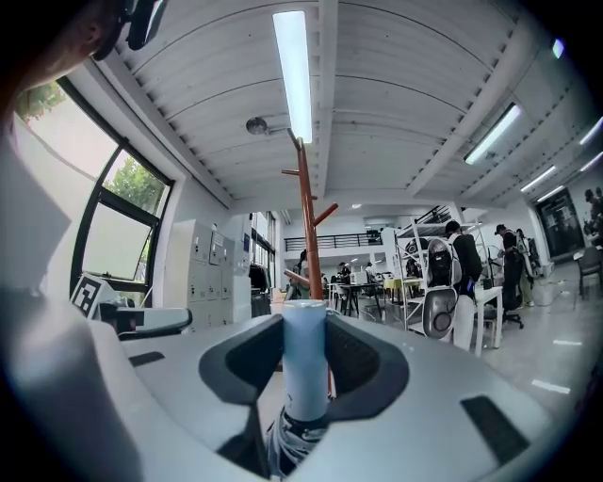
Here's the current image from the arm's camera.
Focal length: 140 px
### For the log: distance between the surface at (198, 135) and the surface at (422, 260)?
I'd say 353 cm.

### Measure how far the surface at (376, 164) and the surface at (280, 161) are from each other.
It comes to 157 cm.

### What's the length of the vector from the surface at (275, 185) to the surface at (375, 195)?
About 202 cm.

### What distance separates the surface at (375, 195) from the camera?
It's roughly 269 cm from the lens.

### For this image, is the surface at (376, 164) less than 130 cm away from the camera? (Y/N)
N

### Which is farther from the spot the photo was taken from, the surface at (275, 185) or the surface at (198, 135)?
The surface at (275, 185) is the more distant one.

### Give me the range from the camera to the surface at (408, 166).
Around 199 cm.

